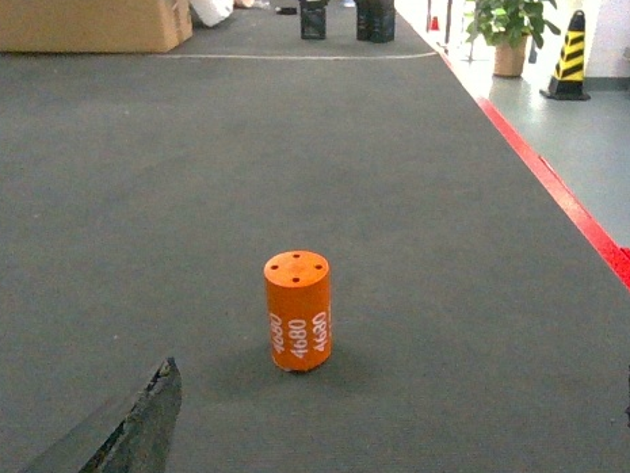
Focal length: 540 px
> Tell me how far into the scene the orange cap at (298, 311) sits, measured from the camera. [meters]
0.366 m.
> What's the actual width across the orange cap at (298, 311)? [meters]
0.044 m.
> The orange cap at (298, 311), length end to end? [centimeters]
8.7 cm.
